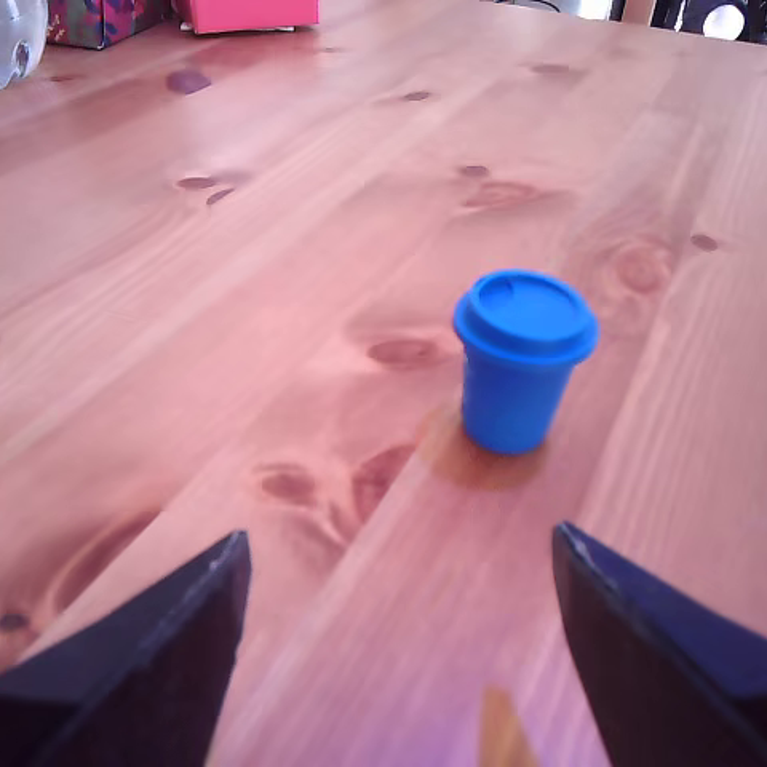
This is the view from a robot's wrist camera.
### gripper aperture needed for the small blue coffee capsule?
about 32 millimeters

### The length of the small blue coffee capsule is what?
about 48 millimeters

### I'd like the distance from the camera to the small blue coffee capsule.
about 173 millimeters

### Estimate how far from the lens the reddish-brown wooden table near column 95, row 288 is.
about 257 millimeters

